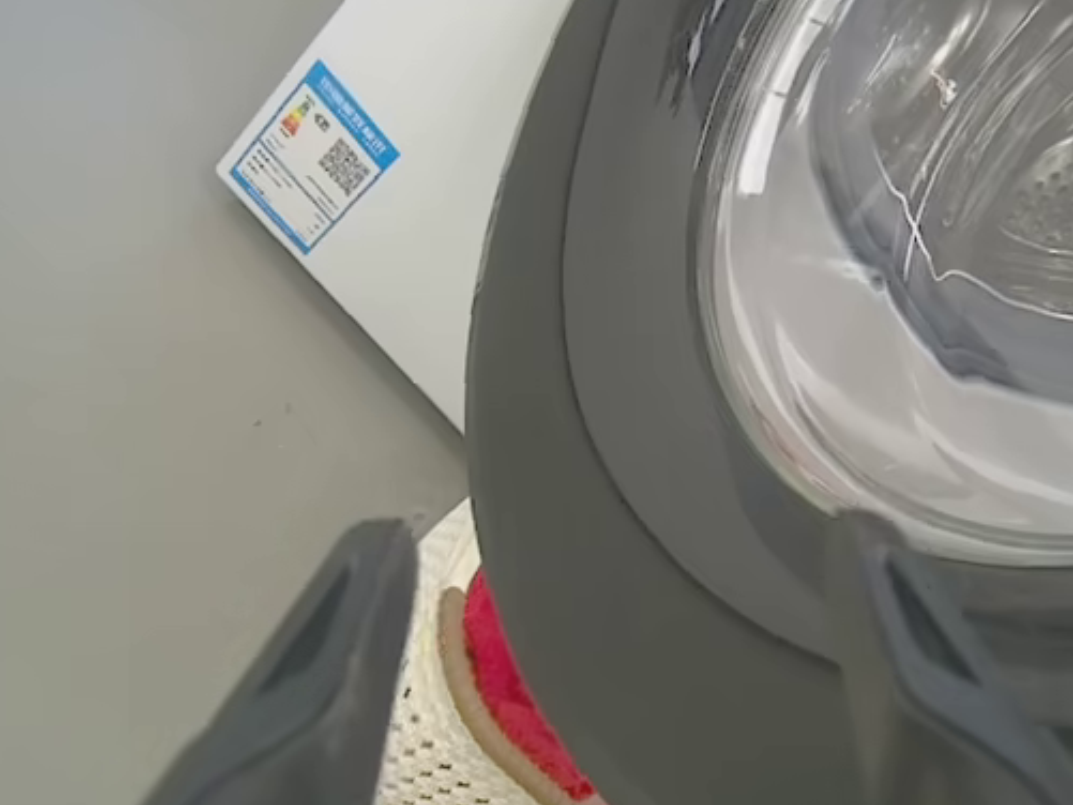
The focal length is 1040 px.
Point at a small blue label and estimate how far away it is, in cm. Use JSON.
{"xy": [320, 150], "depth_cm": 60.6}
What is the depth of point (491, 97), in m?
0.554
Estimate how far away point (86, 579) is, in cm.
47.7
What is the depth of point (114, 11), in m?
0.604
